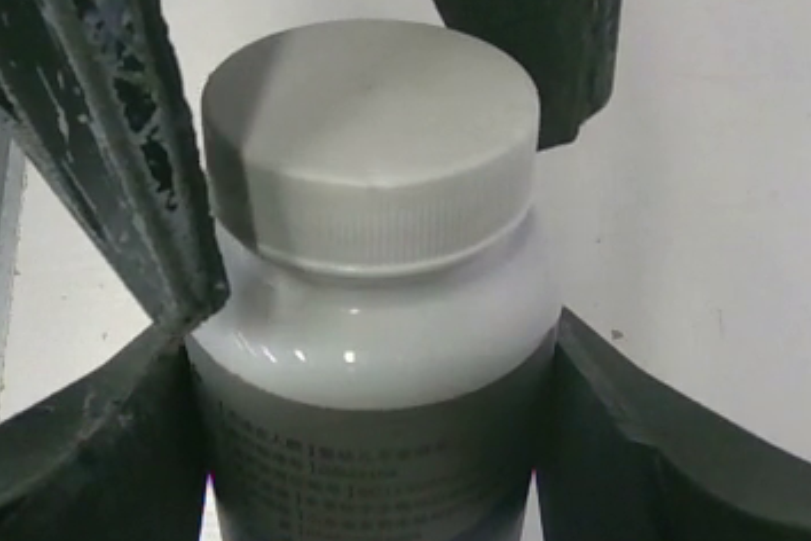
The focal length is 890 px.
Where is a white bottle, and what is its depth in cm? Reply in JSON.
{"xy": [372, 363], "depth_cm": 9.8}
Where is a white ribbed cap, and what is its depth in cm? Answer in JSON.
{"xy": [372, 145], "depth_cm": 9.4}
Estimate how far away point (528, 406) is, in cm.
11.5
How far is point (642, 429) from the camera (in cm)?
9.1
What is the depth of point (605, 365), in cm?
11.2
